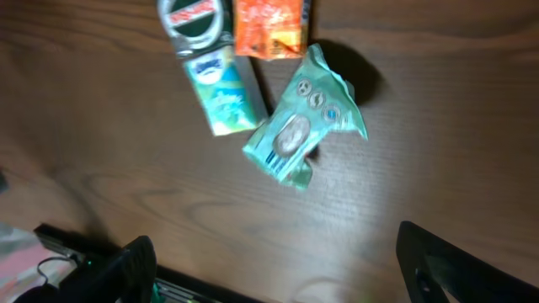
Getting the fingertips onto the green packet near 317,110 requires moving 3.7cm to the right, 1.3cm up and 12.7cm forward.
